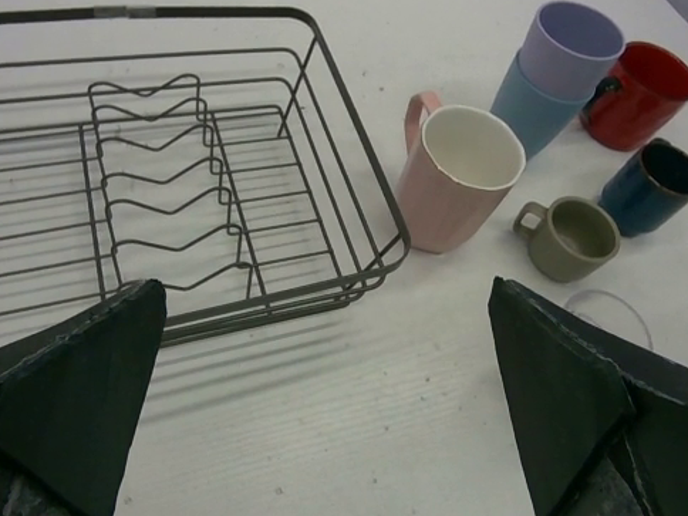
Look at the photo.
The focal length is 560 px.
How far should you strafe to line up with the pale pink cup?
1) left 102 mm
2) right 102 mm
2)
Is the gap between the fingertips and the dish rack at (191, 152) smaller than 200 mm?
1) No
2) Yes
1)
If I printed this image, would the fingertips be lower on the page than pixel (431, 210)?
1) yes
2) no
1)
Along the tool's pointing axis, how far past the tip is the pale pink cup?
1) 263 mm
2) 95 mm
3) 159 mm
1)
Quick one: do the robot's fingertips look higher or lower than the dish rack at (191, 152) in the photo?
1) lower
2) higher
1)
